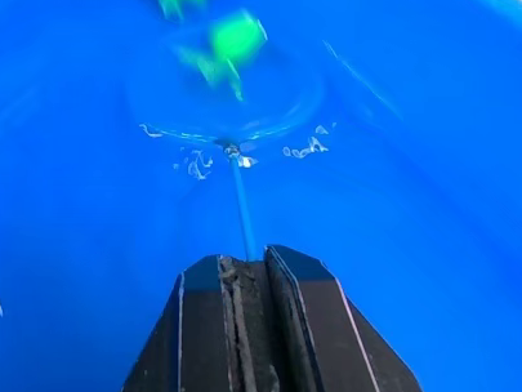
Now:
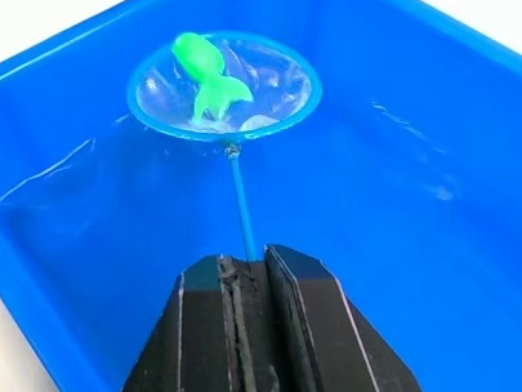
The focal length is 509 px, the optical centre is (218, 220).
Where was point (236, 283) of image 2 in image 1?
on the gripper
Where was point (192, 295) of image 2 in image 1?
on the gripper
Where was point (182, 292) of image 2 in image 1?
on the gripper
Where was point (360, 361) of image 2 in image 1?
on the gripper
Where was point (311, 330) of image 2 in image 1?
on the gripper
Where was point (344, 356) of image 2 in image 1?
on the gripper
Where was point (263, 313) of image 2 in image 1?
on the gripper
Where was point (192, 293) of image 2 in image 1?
on the gripper
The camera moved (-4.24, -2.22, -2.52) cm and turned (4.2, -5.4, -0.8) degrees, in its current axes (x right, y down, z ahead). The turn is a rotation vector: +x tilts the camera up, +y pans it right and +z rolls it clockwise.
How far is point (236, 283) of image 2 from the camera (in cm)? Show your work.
Match in image 1: it moves with the camera, so can't triangulate
Depth by eye: about 7.6 cm
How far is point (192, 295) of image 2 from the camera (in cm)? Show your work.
Match in image 1: it moves with the camera, so can't triangulate
Depth by eye: about 7.1 cm
